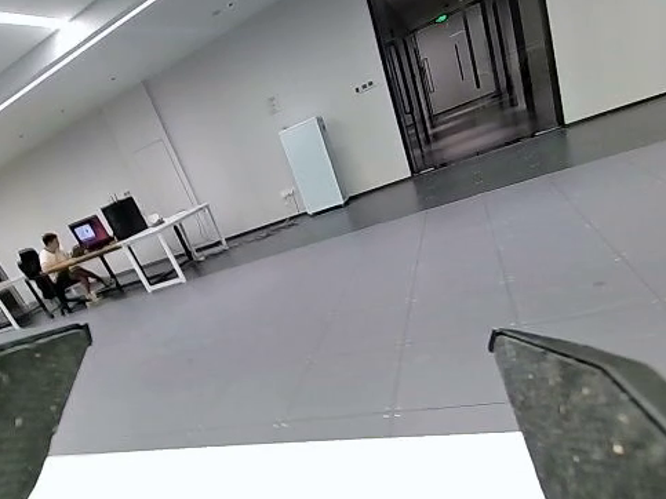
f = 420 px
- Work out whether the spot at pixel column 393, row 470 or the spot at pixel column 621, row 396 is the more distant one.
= spot at pixel column 393, row 470
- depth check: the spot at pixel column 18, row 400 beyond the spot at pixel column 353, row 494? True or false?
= false
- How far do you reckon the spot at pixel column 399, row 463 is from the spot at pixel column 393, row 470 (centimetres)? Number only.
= 0.8
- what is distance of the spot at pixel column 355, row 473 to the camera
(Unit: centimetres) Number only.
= 35.9
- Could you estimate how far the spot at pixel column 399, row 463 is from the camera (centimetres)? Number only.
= 35.4
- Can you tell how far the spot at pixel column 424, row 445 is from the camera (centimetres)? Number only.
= 36.3
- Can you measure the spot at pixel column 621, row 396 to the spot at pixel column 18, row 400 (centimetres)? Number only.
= 9.5
